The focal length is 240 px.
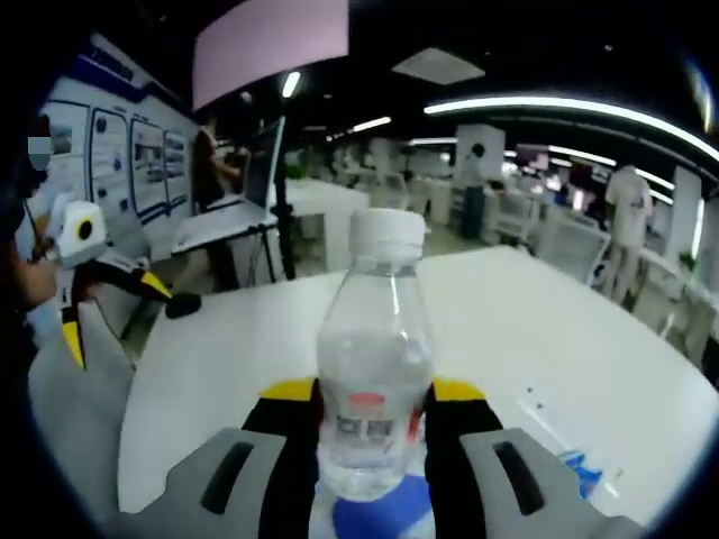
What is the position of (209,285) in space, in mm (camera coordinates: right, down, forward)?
(-1501, 110, 1846)

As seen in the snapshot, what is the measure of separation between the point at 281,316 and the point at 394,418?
1.284 ft

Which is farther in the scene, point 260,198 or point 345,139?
point 345,139

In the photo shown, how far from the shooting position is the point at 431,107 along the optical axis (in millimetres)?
3905

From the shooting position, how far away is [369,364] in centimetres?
8.0

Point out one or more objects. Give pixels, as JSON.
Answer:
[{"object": "clear plastic water bottle", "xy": [374, 359]}]

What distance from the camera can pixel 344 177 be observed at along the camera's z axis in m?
5.146

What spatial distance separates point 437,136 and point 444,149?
1.229ft

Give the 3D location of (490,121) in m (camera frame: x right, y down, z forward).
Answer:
(2.727, -3.488, 4.142)

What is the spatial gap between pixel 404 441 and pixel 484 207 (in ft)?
11.211

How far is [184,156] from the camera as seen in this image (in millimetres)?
2776

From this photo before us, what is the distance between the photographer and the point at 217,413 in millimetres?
224

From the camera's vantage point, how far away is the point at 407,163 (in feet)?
17.377

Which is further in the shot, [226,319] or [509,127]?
[509,127]

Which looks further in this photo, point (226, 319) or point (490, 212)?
point (490, 212)

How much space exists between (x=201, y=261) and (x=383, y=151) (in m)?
4.571

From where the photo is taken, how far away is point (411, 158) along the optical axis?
5239mm

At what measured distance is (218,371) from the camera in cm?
29.0
